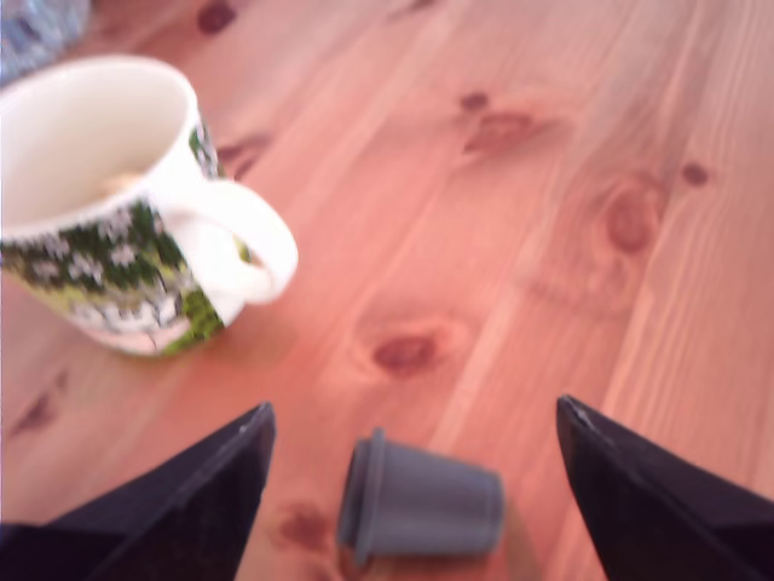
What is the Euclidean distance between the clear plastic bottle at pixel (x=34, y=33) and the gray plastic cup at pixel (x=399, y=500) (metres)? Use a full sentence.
distance from the clear plastic bottle at pixel (x=34, y=33) to the gray plastic cup at pixel (x=399, y=500) is roughly 0.349 m

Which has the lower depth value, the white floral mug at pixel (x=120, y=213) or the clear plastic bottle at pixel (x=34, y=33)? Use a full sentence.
Measured from the camera, the closer of the white floral mug at pixel (x=120, y=213) and the clear plastic bottle at pixel (x=34, y=33) is the white floral mug.

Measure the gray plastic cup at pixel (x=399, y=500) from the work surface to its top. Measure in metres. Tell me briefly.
The gray plastic cup at pixel (x=399, y=500) stands 0.027 m high.

